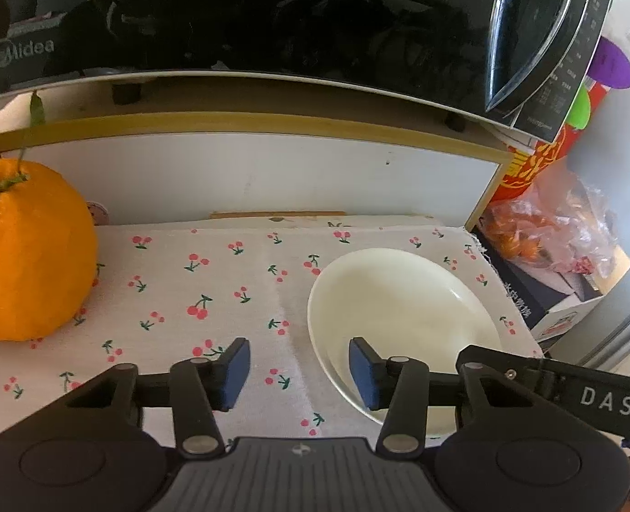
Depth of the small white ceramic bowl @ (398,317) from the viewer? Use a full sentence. Along the camera's viewing axis, the small white ceramic bowl @ (398,317) is 19.8 centimetres out.
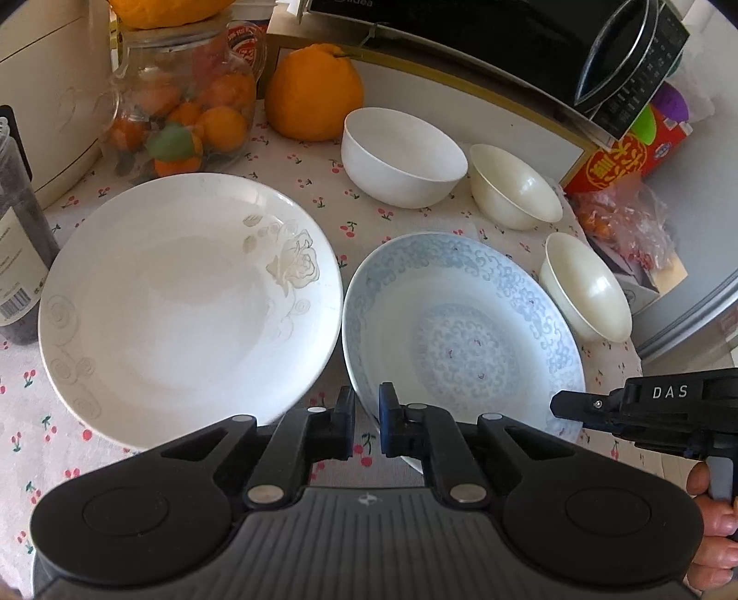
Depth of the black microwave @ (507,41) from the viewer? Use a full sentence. Along the camera's viewing axis, the black microwave @ (507,41) is 25.6 centimetres out.
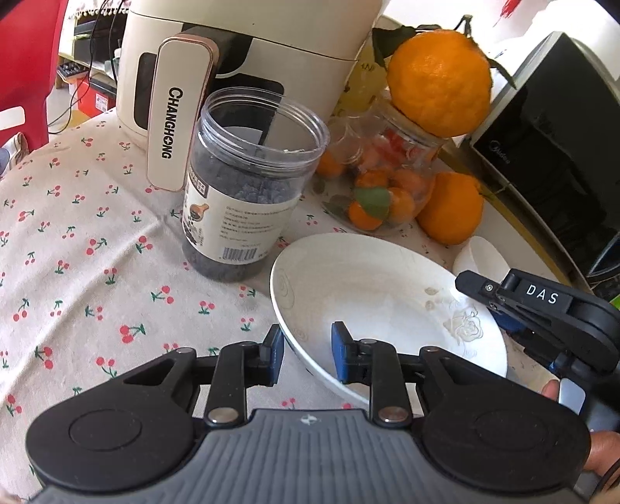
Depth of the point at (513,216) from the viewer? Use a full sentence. Along the camera's viewing axis, the point at (513,216) is 38.3 centimetres out.
